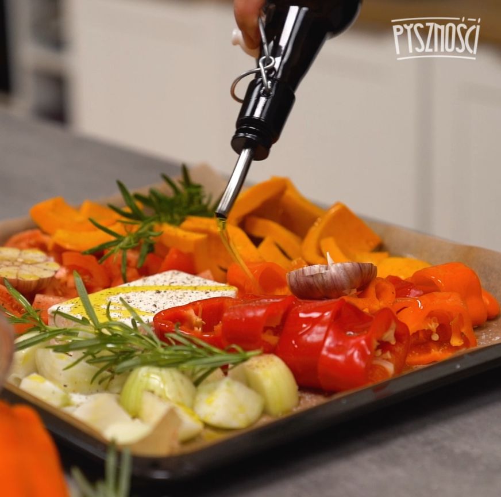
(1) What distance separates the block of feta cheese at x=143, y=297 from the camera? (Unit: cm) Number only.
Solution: 80.4
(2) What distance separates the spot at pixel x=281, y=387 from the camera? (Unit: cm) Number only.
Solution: 69.5
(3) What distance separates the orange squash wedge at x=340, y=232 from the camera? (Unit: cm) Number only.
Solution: 92.2
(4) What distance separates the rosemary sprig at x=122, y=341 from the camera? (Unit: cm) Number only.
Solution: 70.4
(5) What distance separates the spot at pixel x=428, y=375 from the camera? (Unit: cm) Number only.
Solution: 70.1
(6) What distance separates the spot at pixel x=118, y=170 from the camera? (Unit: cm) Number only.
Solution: 120.5
